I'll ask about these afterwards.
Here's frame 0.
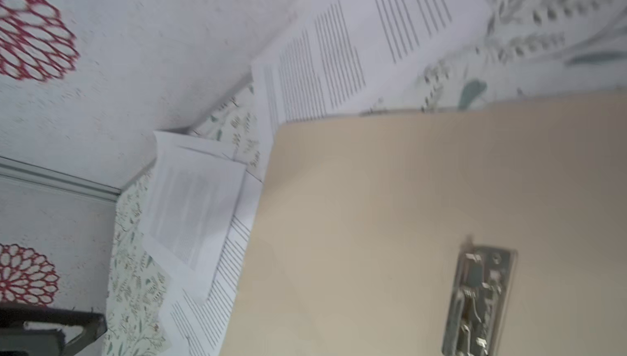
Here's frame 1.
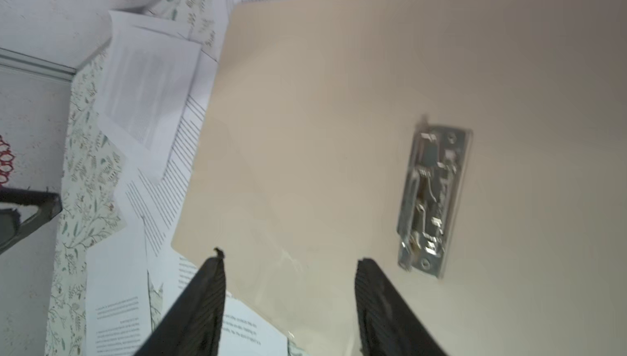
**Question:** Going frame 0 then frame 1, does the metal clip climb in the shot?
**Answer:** yes

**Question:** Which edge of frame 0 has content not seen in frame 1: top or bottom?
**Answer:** top

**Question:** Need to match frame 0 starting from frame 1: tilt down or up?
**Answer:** up

